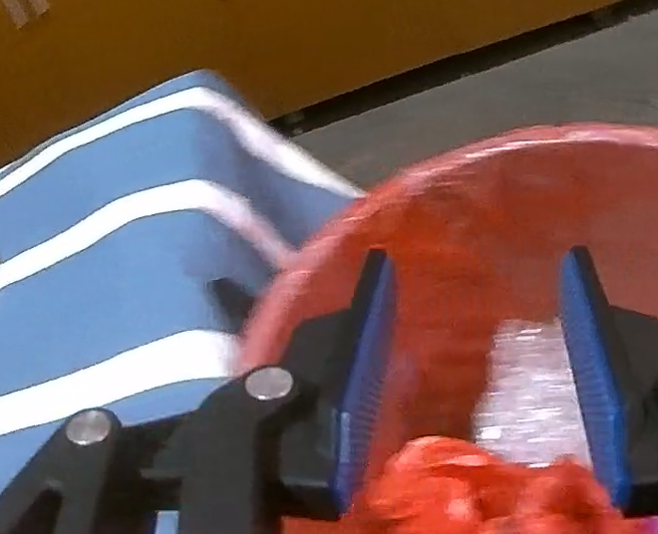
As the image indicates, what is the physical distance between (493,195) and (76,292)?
259 mm

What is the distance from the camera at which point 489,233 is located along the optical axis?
0.330 metres

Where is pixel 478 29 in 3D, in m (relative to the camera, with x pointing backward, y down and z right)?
(-1.104, -0.463, 0.285)

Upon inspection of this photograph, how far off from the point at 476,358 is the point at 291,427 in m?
0.302

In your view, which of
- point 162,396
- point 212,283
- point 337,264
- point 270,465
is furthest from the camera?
point 212,283

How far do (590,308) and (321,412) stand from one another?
0.047 meters

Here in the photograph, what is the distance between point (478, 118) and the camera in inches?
43.32

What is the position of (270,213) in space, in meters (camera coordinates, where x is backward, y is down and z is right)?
(-0.450, -0.038, -0.043)

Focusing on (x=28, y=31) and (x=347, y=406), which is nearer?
(x=347, y=406)

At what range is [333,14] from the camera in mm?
1077

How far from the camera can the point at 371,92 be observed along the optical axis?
128.1 cm

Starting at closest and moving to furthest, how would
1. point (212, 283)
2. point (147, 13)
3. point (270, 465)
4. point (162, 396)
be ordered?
point (270, 465)
point (162, 396)
point (212, 283)
point (147, 13)

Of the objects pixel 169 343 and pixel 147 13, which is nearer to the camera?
pixel 169 343

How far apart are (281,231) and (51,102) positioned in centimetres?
98.4

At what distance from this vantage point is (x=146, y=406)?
283mm

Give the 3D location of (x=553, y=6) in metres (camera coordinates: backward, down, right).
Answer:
(-1.068, -0.510, 0.437)

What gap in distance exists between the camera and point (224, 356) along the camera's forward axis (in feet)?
0.978

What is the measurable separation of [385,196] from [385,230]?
1.7 cm

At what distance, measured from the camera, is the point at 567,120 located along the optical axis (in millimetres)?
1005

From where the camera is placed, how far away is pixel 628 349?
0.277 feet

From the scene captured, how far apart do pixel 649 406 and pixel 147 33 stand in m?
1.184

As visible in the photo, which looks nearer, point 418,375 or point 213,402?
point 213,402

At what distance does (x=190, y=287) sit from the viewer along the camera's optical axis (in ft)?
1.082
